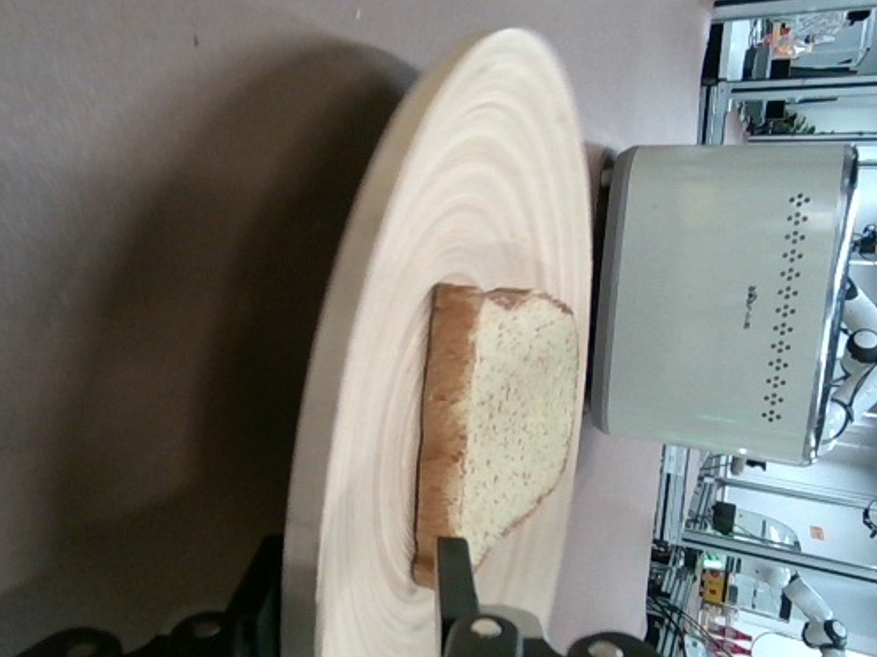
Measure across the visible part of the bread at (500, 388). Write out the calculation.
Actual size ≈ 10.7 cm
Edges: (489, 550), (507, 287)
Size in the image = √((507 − 489)² + (550 − 287)²) = 264 px
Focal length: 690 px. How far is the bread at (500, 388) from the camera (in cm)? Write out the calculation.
Distance from the camera = focal length × actual size ÷ size in the image = 690 × 10.7 ÷ 264 = 28.0 cm
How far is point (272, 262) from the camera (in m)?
0.193
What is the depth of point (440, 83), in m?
0.170
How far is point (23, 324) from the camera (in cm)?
13.0
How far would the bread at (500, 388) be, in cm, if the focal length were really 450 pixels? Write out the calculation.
Distance from the camera = focal length × actual size ÷ size in the image = 450 × 10.7 ÷ 264 = 18.2 cm
